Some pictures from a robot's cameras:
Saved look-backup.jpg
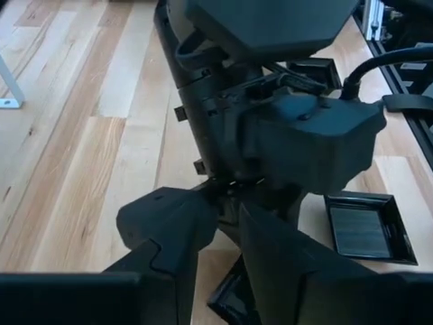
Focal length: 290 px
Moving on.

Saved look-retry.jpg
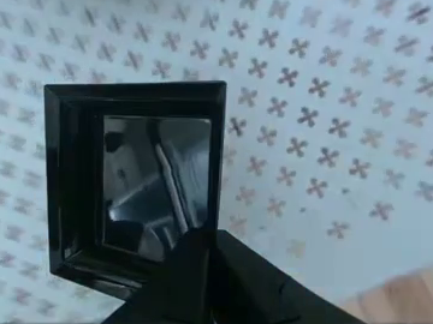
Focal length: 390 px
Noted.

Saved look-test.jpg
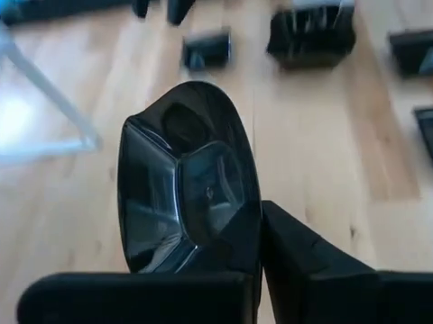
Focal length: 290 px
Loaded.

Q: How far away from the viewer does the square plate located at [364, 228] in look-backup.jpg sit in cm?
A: approx. 26.0 centimeters
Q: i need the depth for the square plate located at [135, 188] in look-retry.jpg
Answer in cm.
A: approx. 12.8 centimeters
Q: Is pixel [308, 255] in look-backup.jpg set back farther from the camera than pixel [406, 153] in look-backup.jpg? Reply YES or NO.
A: NO
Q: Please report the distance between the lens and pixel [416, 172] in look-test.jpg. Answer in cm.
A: approx. 22.7 centimeters
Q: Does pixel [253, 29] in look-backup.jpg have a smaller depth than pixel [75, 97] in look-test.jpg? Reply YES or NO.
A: YES
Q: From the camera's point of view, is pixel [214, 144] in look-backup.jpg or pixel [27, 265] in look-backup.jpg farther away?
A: pixel [27, 265] in look-backup.jpg
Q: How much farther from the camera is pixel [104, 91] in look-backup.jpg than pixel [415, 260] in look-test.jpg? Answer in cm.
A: 15.5 centimeters
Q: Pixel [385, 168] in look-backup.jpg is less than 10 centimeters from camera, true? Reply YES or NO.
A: NO
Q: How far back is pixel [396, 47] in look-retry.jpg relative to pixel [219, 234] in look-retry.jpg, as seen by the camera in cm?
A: approx. 4.0 centimeters
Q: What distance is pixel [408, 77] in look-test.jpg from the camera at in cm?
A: approx. 27.9 centimeters
